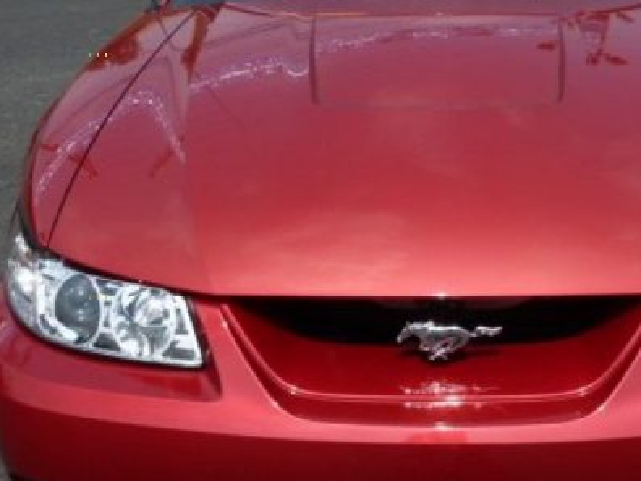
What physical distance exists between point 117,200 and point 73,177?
0.15 m

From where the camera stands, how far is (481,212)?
181cm

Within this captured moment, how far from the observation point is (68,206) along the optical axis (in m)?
2.00

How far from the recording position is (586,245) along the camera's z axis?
68.6 inches

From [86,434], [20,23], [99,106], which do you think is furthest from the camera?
[20,23]

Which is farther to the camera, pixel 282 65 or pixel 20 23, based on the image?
pixel 20 23

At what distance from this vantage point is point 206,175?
1.99m

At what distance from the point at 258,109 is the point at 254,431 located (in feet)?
2.49

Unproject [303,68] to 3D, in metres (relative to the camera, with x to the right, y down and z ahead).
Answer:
(-0.04, -0.39, 2.38)

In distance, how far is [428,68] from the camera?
2328 mm

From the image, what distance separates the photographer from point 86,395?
1821mm

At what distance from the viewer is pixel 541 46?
243cm

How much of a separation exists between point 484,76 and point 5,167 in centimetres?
321

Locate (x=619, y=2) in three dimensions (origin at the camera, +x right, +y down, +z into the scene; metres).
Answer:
(0.82, -0.66, 2.78)

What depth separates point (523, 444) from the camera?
65.2 inches

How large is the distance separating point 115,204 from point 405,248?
0.57 m

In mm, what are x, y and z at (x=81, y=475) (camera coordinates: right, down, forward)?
(-410, 405, 1847)

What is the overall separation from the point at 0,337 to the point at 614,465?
113 cm

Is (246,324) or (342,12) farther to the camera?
(342,12)

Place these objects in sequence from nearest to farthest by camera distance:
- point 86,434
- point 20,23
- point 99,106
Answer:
point 86,434, point 99,106, point 20,23

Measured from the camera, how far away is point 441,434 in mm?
1670

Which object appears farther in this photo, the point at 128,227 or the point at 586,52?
the point at 586,52

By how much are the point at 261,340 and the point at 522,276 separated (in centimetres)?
46
